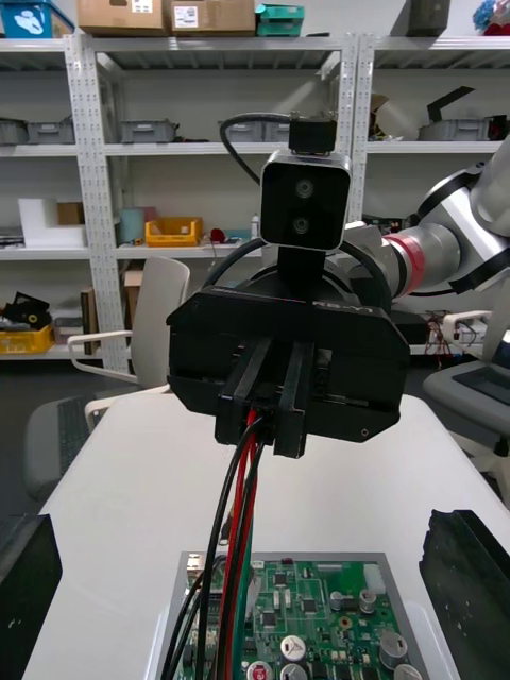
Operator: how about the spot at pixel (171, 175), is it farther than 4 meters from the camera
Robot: no
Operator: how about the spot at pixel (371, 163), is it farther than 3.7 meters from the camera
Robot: no
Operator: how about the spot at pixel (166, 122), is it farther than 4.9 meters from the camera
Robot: no
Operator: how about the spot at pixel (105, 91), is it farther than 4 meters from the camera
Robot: no
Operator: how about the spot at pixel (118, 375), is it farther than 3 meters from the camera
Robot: no
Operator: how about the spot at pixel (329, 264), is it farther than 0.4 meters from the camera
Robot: no
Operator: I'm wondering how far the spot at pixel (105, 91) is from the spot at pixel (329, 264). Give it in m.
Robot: about 2.90 meters
